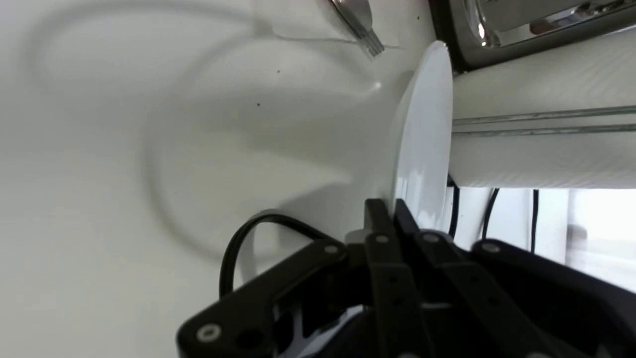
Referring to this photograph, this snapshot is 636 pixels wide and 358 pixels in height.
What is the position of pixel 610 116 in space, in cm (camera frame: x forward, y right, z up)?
(22.6, 18.0, 4.0)

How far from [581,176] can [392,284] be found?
239 millimetres

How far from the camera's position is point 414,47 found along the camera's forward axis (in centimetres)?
32.1

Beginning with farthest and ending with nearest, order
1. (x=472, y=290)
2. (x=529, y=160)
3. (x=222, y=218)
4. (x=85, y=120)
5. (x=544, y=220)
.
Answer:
(x=544, y=220)
(x=529, y=160)
(x=222, y=218)
(x=85, y=120)
(x=472, y=290)

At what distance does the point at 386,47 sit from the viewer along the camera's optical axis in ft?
0.967

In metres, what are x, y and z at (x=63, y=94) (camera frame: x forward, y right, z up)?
(0.153, -0.108, 0.036)

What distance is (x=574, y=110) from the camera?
0.785 ft

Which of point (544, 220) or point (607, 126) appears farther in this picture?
point (544, 220)

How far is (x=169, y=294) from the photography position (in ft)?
0.614

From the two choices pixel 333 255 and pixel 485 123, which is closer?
pixel 333 255

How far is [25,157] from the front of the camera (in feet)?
0.479

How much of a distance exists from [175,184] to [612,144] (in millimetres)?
263

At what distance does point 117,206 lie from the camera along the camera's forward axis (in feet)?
0.554

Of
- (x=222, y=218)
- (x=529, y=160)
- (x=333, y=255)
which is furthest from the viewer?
(x=529, y=160)

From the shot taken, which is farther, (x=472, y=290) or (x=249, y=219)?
(x=249, y=219)

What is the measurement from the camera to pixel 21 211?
0.146 metres

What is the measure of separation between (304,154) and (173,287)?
112mm

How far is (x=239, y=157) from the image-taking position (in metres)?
0.210

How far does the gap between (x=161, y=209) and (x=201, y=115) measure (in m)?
0.053

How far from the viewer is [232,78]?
0.205 metres

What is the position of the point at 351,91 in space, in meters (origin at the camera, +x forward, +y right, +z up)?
(0.270, 0.024, 0.067)

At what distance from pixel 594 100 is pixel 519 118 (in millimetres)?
44

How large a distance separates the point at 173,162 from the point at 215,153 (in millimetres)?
23
